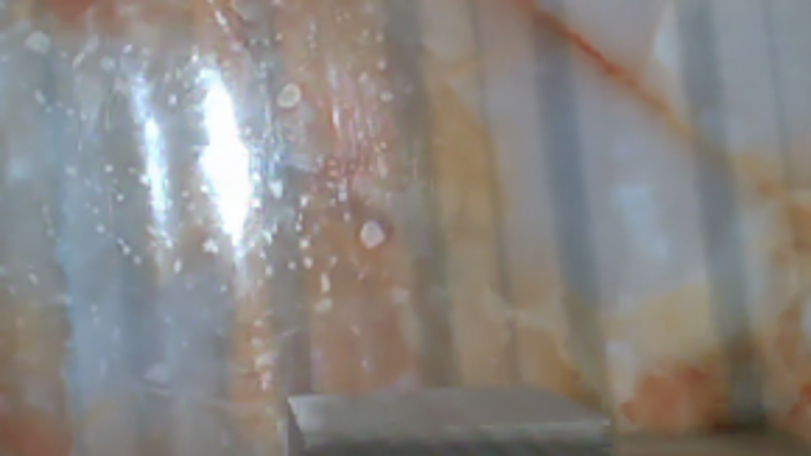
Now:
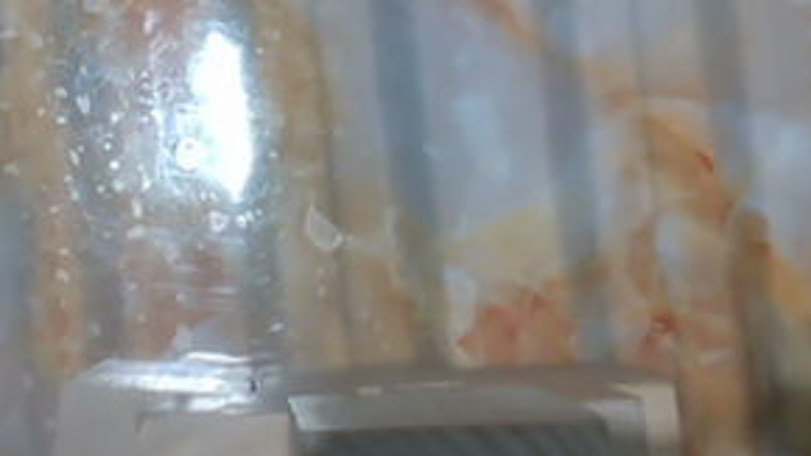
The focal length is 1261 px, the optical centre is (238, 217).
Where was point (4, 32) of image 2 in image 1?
[204, 123]
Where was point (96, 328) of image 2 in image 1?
[287, 393]
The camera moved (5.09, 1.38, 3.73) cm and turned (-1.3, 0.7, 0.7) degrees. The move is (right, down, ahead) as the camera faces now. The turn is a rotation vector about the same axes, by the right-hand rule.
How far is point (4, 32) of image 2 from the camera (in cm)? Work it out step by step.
In image 1: (204, 123)
Lens distortion: small
Without the rotation = (204, 123) rotated by (1.3, -0.7, -0.7) degrees = (187, 95)
Parallax in x = 187 - 4 = 183 px
Pixels from centre = 187 - 238 = -51 px
Depth = (focal length * move right - pixels from centre * move ahead) / parallax = (1261 * 5.09 - (-51) * 3.73) / 183 = (6418.49 - (-190.23)) / 183 = 6608.72 / 183 = 36.1 cm
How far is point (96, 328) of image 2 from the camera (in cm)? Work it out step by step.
In image 1: (287, 393)
Lens distortion: small
Without the rotation = (287, 393) rotated by (1.3, -0.7, -0.7) degrees = (273, 363)
Parallax in x = 273 - 96 = 177 px
Pixels from centre = 273 - 238 = 35 px
Depth = (focal length * move right - pixels from centre * move ahead) / parallax = (1261 * 5.09 - 35 * 3.73) / 177 = (6418.49 - 130.55) / 177 = 6287.94 / 177 = 35.5 cm
